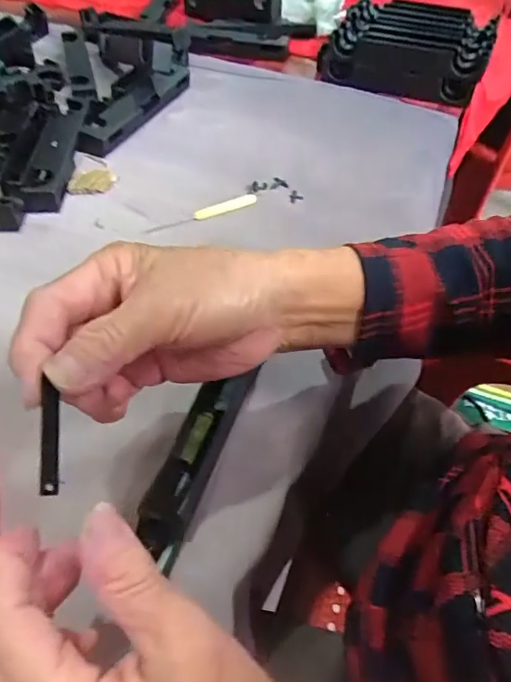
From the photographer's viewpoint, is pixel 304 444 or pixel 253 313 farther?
pixel 304 444

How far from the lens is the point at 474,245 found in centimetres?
28.4

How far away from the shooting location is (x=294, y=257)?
0.805 feet

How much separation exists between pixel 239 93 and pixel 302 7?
226mm

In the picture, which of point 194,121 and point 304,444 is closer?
point 304,444

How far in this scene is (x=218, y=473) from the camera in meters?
0.33

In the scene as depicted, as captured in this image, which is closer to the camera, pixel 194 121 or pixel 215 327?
pixel 215 327

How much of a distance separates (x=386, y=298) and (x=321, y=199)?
0.28 m

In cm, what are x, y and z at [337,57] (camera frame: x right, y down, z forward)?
(10.8, -37.1, 65.1)

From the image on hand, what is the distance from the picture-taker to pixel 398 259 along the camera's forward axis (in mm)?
264

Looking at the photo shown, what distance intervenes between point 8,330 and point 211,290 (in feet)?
0.78

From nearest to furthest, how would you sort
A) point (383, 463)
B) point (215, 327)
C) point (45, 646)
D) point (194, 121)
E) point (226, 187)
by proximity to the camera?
point (45, 646)
point (215, 327)
point (383, 463)
point (226, 187)
point (194, 121)

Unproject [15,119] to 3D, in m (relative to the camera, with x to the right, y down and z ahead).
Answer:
(-0.248, -0.229, 0.513)

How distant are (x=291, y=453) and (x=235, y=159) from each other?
359mm

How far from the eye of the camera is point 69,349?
0.20 meters

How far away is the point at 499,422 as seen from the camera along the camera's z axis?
82.7 cm

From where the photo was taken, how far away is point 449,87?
0.63 metres

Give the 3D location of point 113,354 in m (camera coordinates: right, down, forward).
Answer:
(-0.056, 0.005, 0.197)

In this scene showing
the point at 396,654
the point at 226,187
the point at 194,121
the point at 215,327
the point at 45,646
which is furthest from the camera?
the point at 194,121

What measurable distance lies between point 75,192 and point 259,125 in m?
0.24

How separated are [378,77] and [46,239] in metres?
0.48

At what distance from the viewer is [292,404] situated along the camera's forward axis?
0.34m

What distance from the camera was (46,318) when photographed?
196 mm
